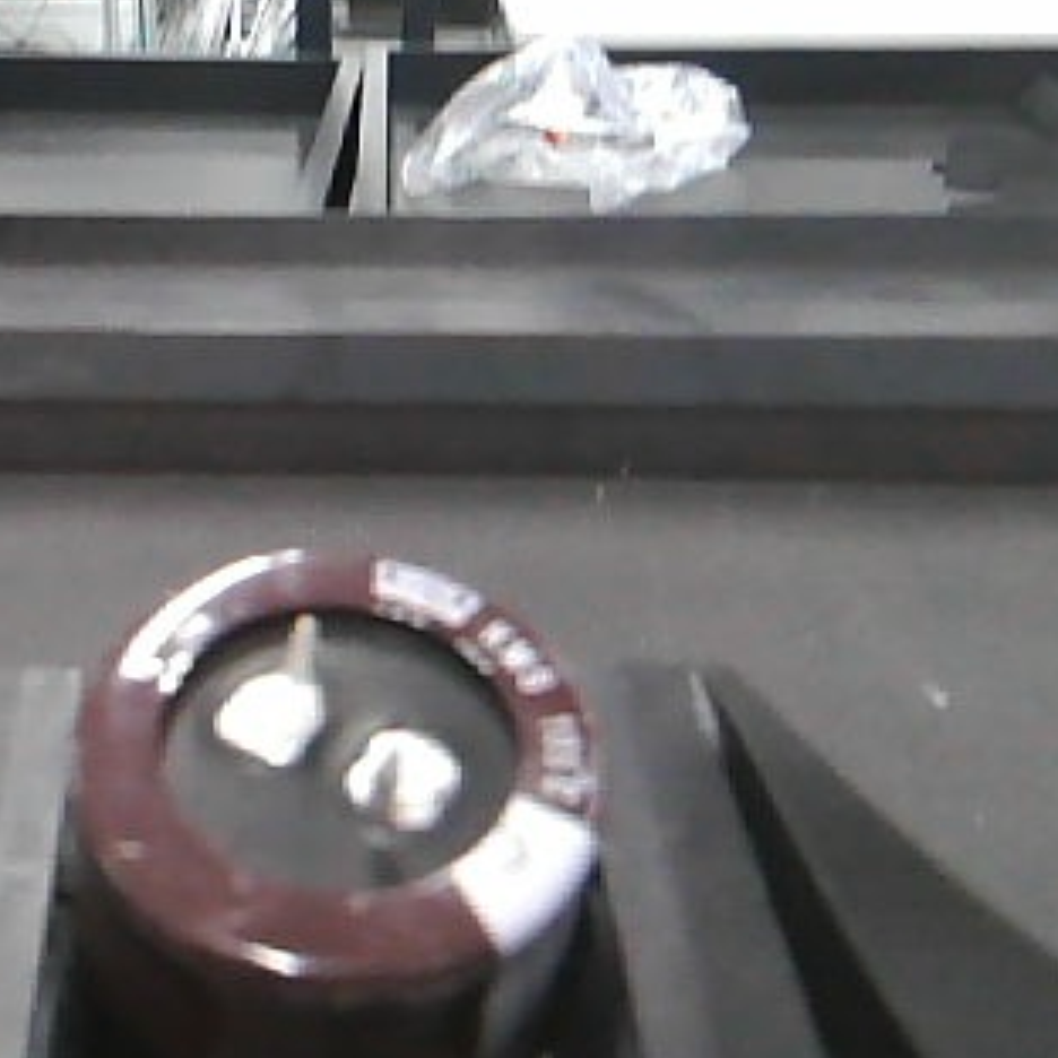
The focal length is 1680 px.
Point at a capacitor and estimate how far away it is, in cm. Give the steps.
Location: (334, 761)
Edges: (79, 874), (588, 874)
Size in pixels = 588 − 79 = 509 px
Physical size ≈ 2.6 cm
Distance from the camera = focal length × physical size / size in pixels = 1680 × 2.6 / 509 = 8.6 cm
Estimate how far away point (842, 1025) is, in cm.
7.8
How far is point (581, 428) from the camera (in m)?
0.782
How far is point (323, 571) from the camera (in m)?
0.104
